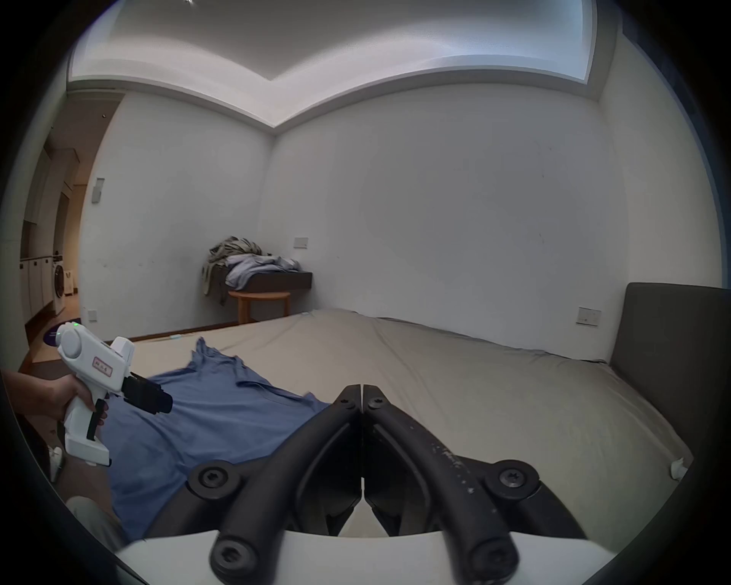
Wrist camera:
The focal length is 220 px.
Q1. From where this photo was taken, how far away is the spot at (308, 363)?
A) 2.4 ft B) 0.5 ft C) 1.1 ft D) 0.2 ft
A1. A

Q2. Tell me how far into the scene the spot at (314, 158) sits, measured from the camera.
A) 5.6 ft B) 14.3 ft C) 8.9 ft D) 3.5 ft
A2. A

Q3. What distance is the spot at (333, 430) from the camera at?
A3. 0.2 ft

Q4. Could you estimate how far the spot at (308, 308) is from the camera?
A) 3.2 ft B) 5.9 ft C) 11.0 ft D) 20.3 ft
A4. B

Q5. How far apart, point to point, are the spot at (333, 430) and the spot at (314, 158)?
A) 15.3 ft B) 7.0 ft
A5. B

Q6. Give the 3D distance separating the spot at (308, 308) and the spot at (308, 363).
A) 7.4 ft B) 3.7 ft
A6. B

